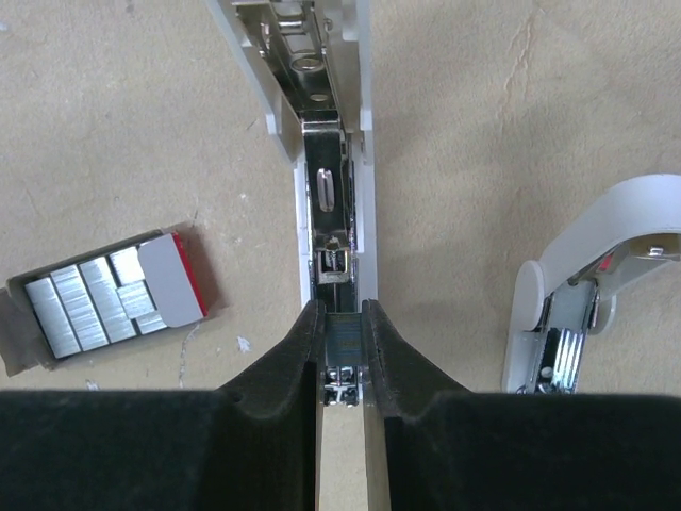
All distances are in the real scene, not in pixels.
Measured point to point, the point at (310, 340) and the point at (665, 235) are 9 centimeters apart.
The photo places the point at (665, 235) at a depth of 11 centimeters.
Measured from the camera, the point at (416, 260) is 18 centimeters away.
The point at (310, 340) lies at roughly 11 centimeters from the camera.
Seen from the camera, of the point at (600, 66) and the point at (362, 92) the further one is the point at (600, 66).
